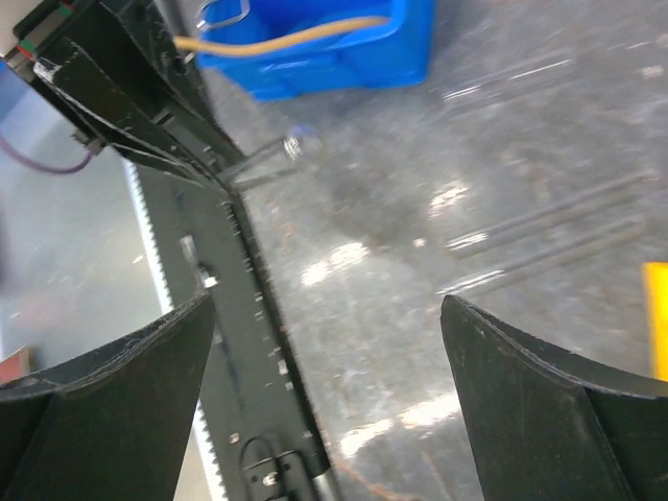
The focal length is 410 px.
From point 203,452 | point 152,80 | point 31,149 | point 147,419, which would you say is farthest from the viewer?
point 31,149

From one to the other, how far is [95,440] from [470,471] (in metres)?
0.304

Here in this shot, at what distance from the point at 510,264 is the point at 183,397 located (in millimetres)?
267

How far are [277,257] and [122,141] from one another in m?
0.193

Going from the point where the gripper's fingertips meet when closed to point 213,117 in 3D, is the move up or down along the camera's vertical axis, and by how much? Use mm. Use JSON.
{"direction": "up", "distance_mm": 101}

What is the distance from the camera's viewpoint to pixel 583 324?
286 mm

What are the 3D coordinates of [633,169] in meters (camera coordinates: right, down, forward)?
(0.212, -0.058, 0.284)

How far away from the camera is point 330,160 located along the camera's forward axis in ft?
1.300

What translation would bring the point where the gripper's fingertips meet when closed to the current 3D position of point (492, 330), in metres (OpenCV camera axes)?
(0.044, 0.000, -0.043)

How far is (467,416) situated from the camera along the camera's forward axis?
0.404 feet

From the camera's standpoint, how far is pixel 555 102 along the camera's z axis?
312mm

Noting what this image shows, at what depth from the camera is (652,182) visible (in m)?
0.278

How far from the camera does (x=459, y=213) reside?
334mm

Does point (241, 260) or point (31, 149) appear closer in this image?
point (241, 260)

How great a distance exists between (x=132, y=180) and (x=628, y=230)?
20.79 inches

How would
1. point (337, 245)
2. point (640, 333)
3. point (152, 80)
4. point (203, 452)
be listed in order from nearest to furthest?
point (152, 80) → point (640, 333) → point (337, 245) → point (203, 452)

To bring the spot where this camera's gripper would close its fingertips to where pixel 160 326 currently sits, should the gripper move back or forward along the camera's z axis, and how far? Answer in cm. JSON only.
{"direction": "back", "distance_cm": 3.6}

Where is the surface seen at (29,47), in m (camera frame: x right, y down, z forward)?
(-0.133, -0.090, 0.178)

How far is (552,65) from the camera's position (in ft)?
1.039

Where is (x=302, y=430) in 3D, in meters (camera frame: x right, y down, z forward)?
(-0.027, 0.163, 0.371)

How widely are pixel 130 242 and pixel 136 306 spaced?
81 millimetres

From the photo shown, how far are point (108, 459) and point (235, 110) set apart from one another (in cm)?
43.6

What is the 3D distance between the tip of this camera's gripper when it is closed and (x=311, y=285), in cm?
23.9

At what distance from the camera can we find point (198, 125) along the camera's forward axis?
24.3 centimetres

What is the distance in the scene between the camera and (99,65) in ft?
0.661

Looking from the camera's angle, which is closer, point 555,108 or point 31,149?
point 555,108

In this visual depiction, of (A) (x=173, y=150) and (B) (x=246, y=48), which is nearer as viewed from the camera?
(A) (x=173, y=150)
